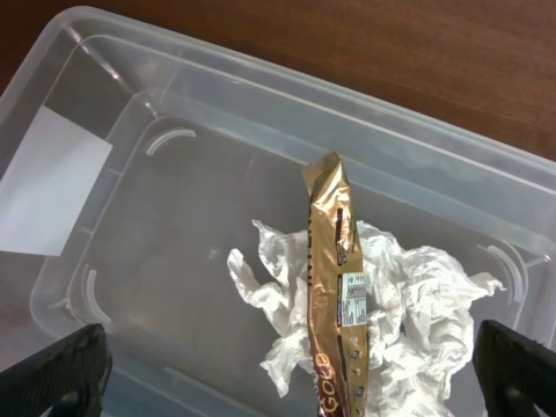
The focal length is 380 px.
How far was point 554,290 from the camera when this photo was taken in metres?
0.227

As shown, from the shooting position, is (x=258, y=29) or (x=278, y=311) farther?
(x=258, y=29)

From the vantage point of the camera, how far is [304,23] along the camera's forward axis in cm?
29.6

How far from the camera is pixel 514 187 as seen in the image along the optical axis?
0.578 ft

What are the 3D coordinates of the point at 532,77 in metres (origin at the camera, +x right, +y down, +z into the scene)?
(0.186, -0.096, 0.265)

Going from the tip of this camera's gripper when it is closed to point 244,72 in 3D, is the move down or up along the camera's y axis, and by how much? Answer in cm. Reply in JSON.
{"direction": "up", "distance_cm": 10.3}

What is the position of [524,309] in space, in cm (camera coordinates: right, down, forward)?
(15.7, 6.5, 23.1)

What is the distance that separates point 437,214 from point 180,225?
17.9cm

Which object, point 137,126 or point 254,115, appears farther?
point 137,126

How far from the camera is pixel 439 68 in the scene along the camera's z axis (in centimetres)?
27.5

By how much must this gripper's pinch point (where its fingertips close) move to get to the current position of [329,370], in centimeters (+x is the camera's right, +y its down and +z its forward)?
(2.4, 5.3, 10.4)

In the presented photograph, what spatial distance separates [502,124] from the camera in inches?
10.31

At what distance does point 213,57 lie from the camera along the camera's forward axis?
19.5 centimetres

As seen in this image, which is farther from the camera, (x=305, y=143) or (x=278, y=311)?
(x=305, y=143)

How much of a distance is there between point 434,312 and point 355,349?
57 millimetres

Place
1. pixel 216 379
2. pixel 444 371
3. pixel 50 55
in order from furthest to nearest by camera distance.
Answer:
pixel 216 379 → pixel 444 371 → pixel 50 55

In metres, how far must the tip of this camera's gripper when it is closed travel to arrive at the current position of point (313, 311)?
0.113

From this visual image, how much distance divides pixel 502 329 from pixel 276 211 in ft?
0.623

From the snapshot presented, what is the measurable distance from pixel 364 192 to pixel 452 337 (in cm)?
10.7

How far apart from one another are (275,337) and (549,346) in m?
0.171

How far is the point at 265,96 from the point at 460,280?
15.6 cm

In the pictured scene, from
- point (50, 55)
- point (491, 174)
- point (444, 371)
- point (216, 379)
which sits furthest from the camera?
point (216, 379)

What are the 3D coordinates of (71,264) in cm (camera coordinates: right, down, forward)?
(-14.6, 4.0, 27.0)

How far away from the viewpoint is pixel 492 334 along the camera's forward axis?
0.280ft

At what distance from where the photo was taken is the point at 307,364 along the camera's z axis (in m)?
0.226

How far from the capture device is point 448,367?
21.9 cm

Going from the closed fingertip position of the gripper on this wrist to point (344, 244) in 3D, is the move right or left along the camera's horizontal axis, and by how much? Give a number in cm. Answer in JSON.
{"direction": "right", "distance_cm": 3.4}
